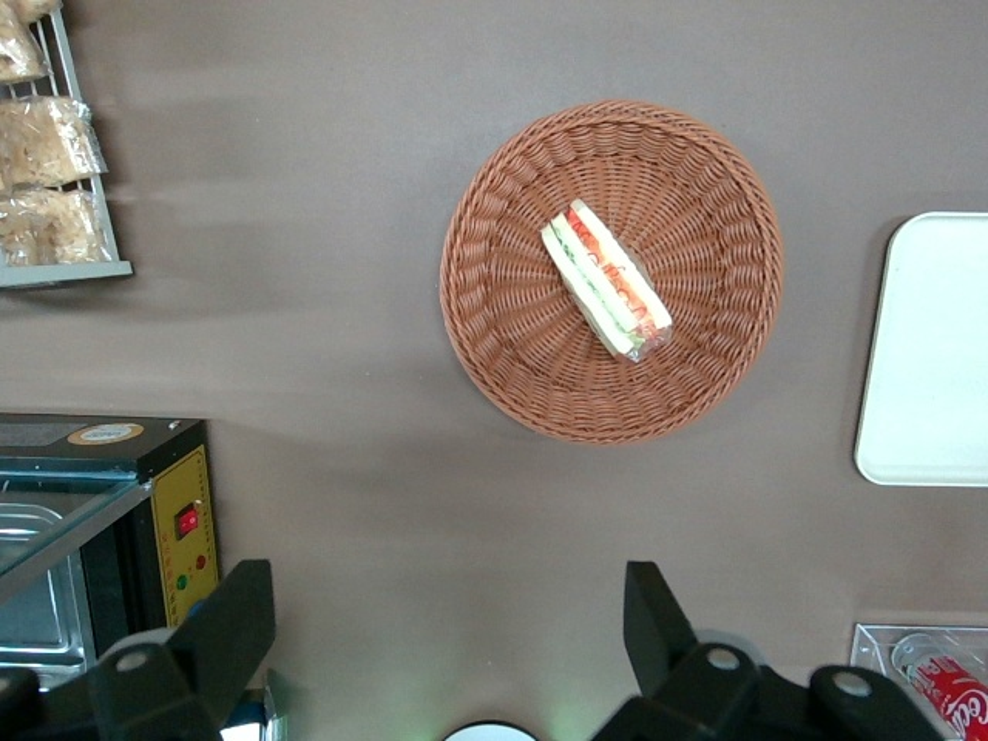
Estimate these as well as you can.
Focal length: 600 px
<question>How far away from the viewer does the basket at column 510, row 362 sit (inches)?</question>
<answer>Its depth is about 22.5 in.</answer>
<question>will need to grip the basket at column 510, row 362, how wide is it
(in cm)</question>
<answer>I'd put it at 29.1 cm.</answer>
